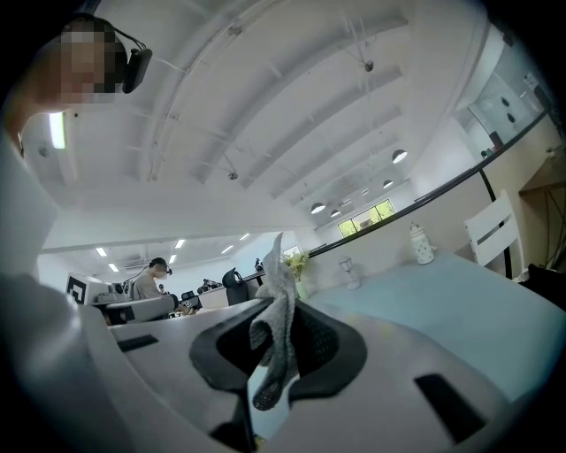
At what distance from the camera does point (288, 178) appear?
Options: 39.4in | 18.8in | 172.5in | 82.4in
172.5in
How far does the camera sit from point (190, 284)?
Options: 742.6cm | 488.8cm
488.8cm
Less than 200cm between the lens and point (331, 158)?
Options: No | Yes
No
